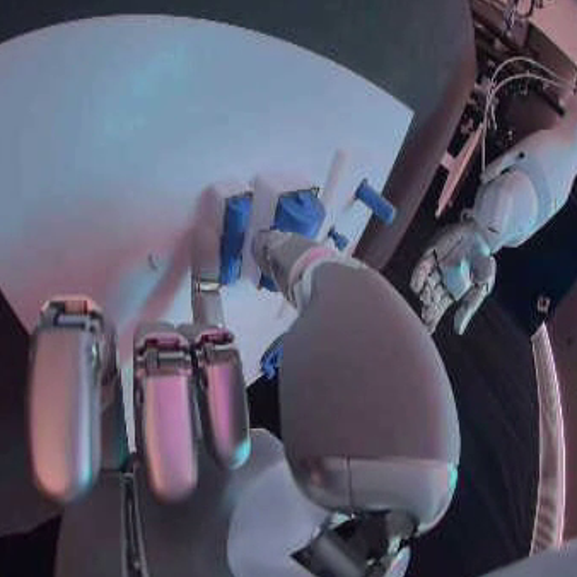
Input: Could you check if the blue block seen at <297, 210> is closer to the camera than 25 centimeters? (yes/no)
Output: Yes
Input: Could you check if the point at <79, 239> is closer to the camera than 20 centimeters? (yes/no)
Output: Yes
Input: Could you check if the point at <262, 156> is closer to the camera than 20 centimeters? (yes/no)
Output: Yes
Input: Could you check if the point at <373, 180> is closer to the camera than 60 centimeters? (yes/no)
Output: Yes
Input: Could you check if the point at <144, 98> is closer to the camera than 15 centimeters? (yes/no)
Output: Yes
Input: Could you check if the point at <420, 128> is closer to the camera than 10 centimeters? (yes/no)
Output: No
